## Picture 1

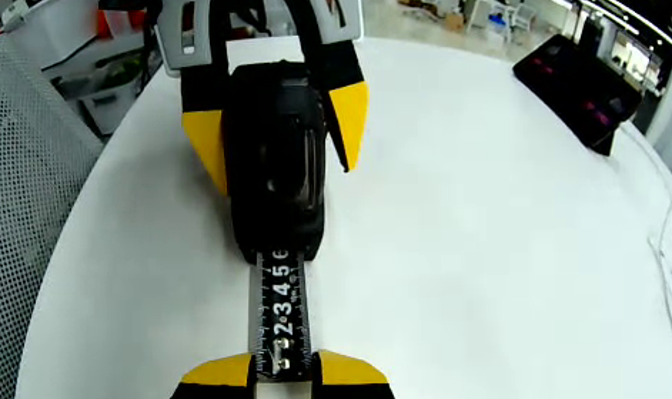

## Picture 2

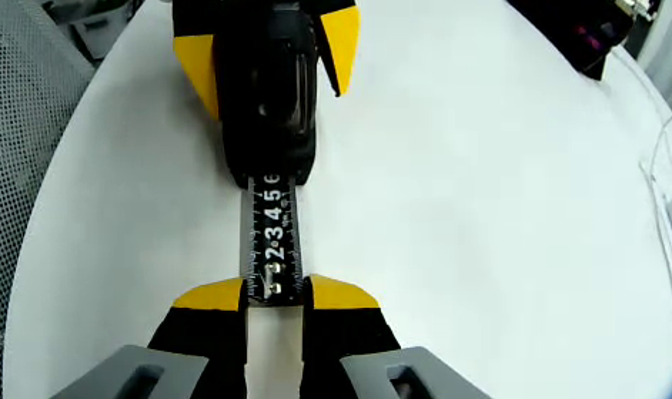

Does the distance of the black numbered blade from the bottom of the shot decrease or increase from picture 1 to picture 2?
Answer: Increase.
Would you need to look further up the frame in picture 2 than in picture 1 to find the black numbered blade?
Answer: Yes.
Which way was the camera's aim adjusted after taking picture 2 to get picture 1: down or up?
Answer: Up.
